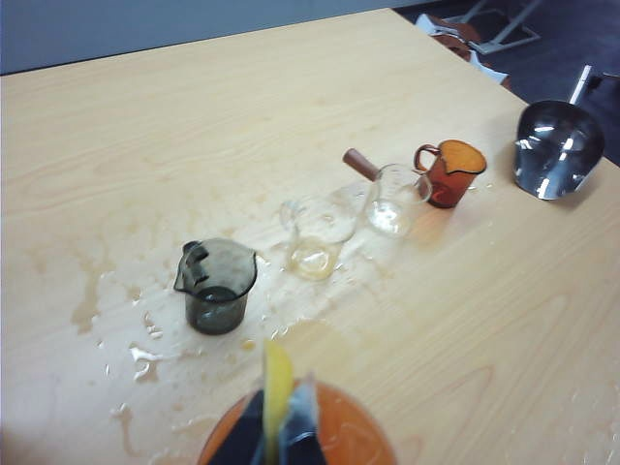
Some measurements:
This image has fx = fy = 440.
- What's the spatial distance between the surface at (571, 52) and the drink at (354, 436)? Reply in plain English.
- As the crow flies, the surface at (571, 52) to the drink at (354, 436) is 351.9 cm.
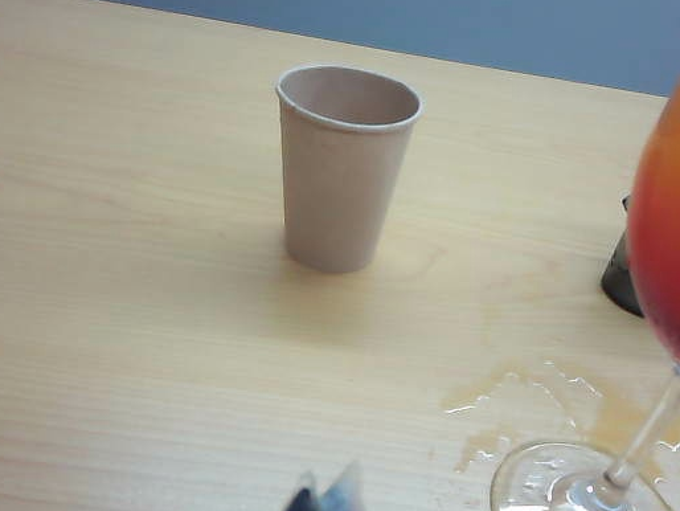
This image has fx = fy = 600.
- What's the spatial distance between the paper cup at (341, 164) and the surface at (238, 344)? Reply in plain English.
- As the crow flies, the paper cup at (341, 164) to the surface at (238, 344) is 9.8 cm.
